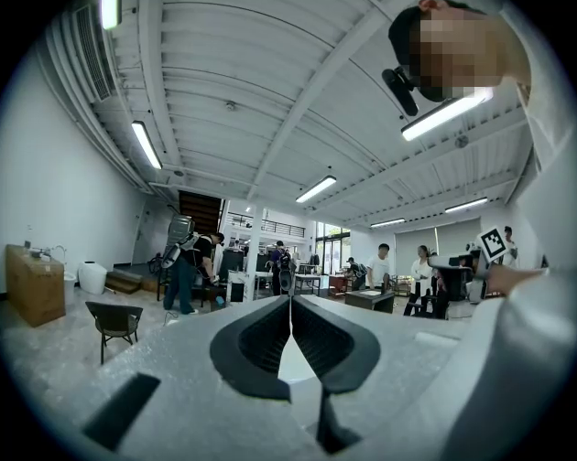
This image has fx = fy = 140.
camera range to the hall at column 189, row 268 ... 2.04 m
